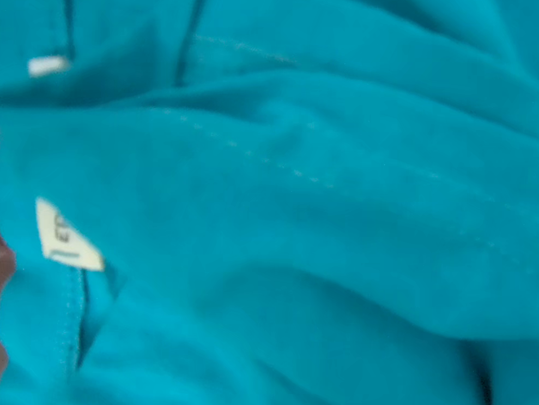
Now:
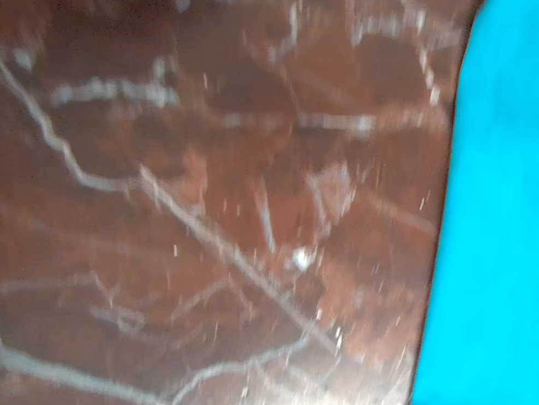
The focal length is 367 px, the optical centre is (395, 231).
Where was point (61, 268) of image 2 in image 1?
out of view
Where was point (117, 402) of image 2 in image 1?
out of view
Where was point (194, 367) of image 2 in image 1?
out of view
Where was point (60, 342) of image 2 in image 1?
out of view
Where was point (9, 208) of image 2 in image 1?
out of view
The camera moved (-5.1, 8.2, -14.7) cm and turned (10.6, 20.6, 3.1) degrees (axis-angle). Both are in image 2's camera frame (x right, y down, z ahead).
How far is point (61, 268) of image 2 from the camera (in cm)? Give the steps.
In image 1: out of view, so can't triangulate
Depth by eye ≈ 18.3 cm
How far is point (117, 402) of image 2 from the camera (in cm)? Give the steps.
In image 1: out of view, so can't triangulate
Depth by eye ≈ 19.5 cm
